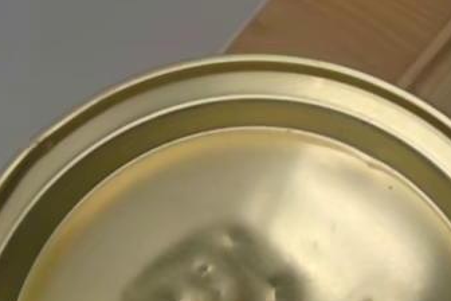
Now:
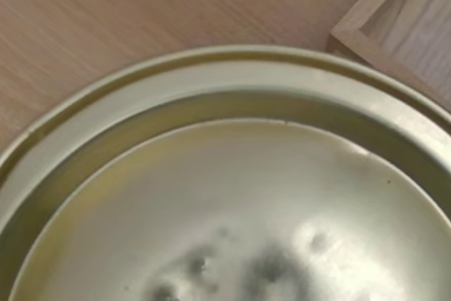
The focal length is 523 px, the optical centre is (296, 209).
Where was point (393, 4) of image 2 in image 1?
hidden
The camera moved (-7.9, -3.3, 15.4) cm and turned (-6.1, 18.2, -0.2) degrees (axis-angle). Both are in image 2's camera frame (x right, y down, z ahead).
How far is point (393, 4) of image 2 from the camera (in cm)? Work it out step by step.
Same point in image 1: hidden, so can't triangulate
Estimated depth ≈ 21.3 cm
